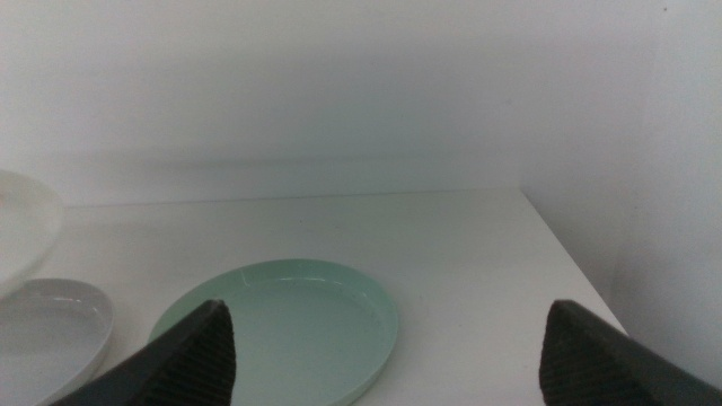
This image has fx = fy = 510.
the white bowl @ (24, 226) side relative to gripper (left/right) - Left.
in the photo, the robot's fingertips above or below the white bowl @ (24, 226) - Below.
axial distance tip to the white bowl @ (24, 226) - 309 mm.
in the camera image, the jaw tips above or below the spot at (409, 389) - Above.
